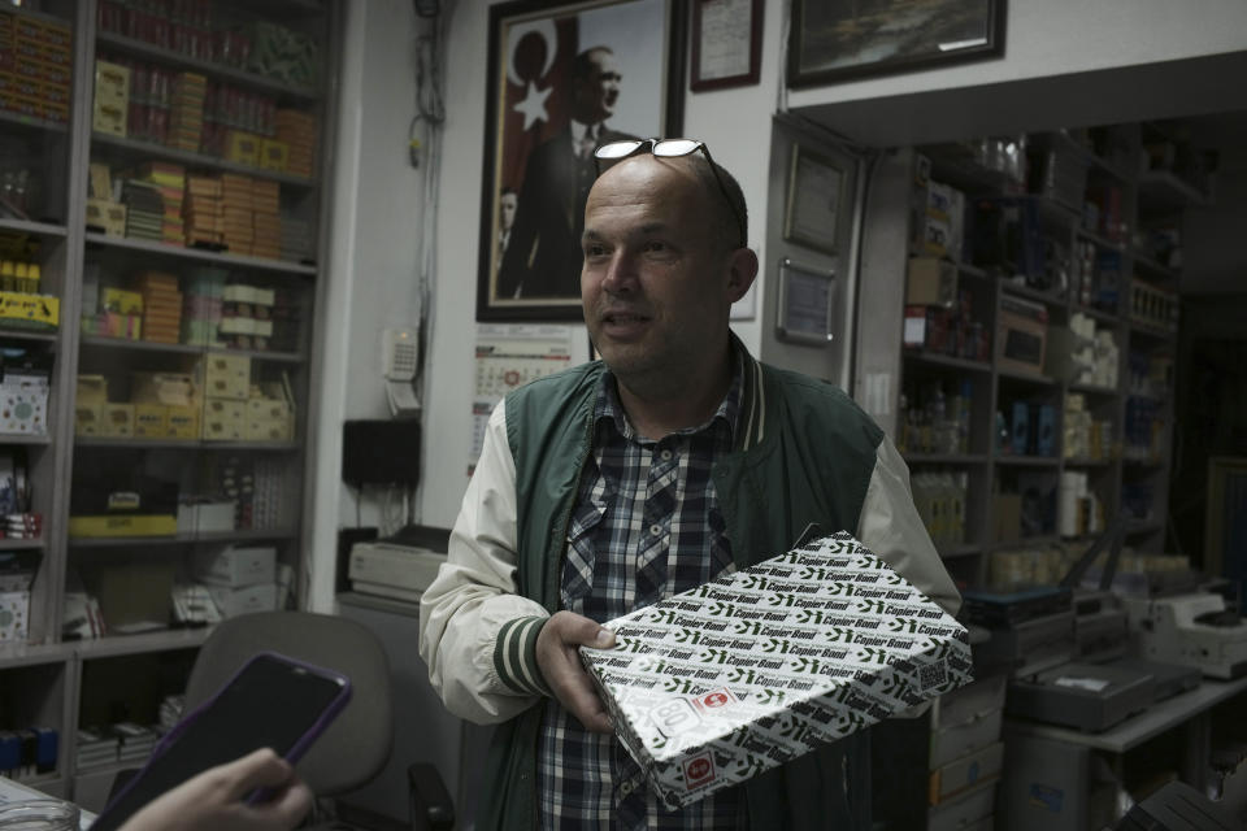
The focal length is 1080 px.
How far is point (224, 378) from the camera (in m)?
3.852
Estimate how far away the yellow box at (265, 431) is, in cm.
397.7
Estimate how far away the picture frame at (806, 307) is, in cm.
330.5
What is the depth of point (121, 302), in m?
3.611
